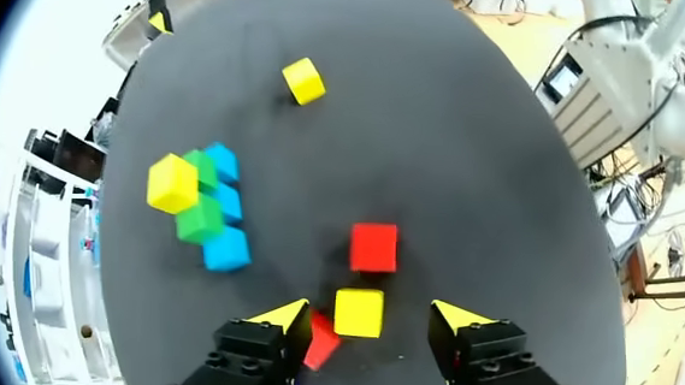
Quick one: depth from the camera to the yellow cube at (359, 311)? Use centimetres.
I'd estimate 15.8 cm.
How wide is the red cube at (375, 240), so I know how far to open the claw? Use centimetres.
Roughly 3.0 cm.
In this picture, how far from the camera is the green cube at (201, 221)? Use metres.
About 0.156 m.
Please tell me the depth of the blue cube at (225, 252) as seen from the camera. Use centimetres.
17.9 cm or so.
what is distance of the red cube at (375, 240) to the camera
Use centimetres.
It's 17.0 cm away.
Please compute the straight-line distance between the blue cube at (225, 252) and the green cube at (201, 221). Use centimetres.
About 3.5 cm, straight-line.
